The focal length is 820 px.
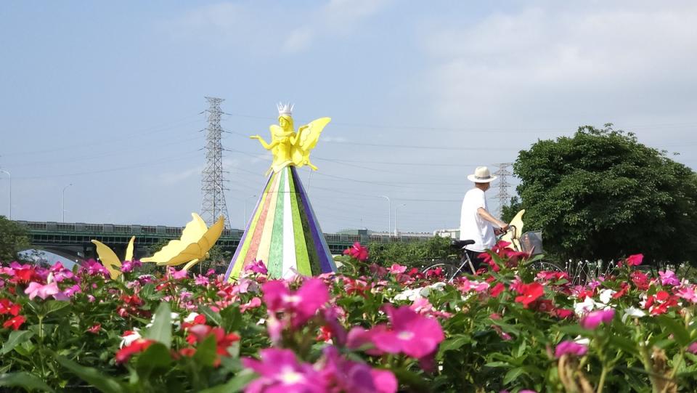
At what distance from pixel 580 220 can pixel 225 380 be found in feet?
115

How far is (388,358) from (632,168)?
1480 inches

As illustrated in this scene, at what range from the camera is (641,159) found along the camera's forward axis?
3791cm

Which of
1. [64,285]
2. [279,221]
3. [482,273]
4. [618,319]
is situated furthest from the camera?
[279,221]

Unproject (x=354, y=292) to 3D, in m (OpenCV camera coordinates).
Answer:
(0.03, 0.41, 3.48)

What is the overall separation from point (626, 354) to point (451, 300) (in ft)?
3.13

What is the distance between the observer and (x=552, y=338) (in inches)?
103

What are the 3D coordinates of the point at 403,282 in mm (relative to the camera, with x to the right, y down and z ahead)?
(354, 558, 5301)

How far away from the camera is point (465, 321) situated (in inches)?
114

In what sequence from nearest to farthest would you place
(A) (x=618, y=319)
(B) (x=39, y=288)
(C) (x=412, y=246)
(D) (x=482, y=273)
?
(A) (x=618, y=319) → (B) (x=39, y=288) → (D) (x=482, y=273) → (C) (x=412, y=246)

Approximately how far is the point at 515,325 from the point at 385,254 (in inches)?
1811

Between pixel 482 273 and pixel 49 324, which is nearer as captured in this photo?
pixel 49 324

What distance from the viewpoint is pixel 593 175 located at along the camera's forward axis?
36.7 m

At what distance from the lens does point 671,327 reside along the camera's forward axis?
6.56 feet

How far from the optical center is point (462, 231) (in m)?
8.89

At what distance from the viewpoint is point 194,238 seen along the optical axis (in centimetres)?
1366

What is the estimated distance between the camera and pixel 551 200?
119ft

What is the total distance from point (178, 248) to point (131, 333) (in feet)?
36.5

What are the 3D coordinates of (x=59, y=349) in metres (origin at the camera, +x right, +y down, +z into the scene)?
(-1.01, 0.53, 2.87)

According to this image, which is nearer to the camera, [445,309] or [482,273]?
[445,309]

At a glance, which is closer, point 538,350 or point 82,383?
point 538,350

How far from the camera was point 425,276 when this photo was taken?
19.9 feet

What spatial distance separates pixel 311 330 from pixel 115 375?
6.22 feet
